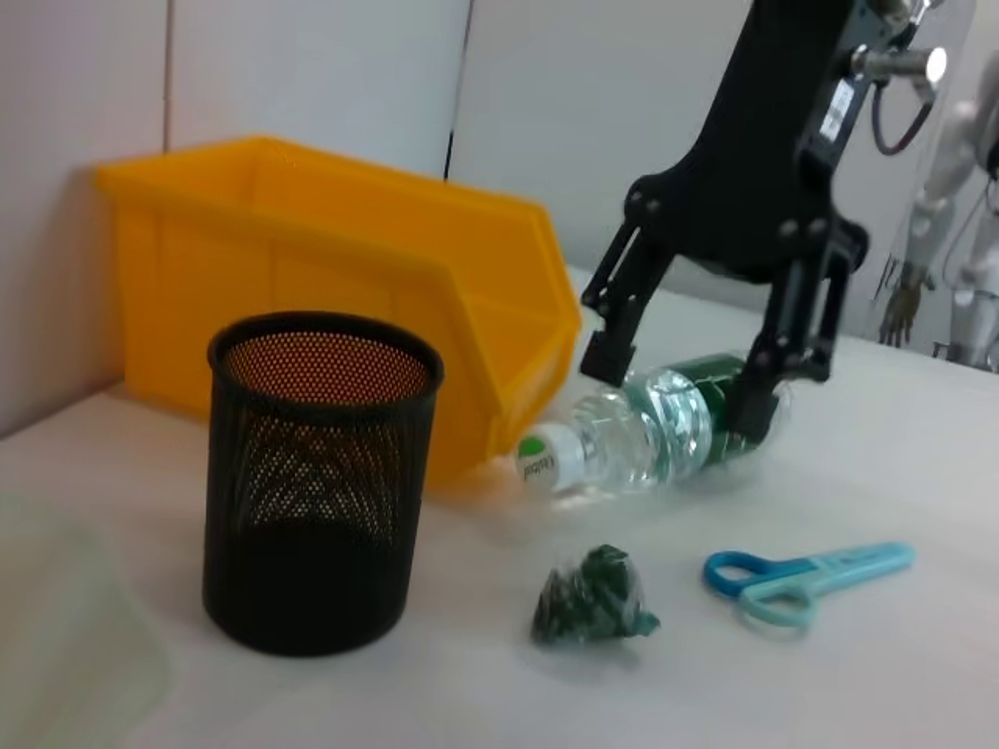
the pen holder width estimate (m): 0.076
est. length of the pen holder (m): 0.127
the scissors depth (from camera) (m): 0.432
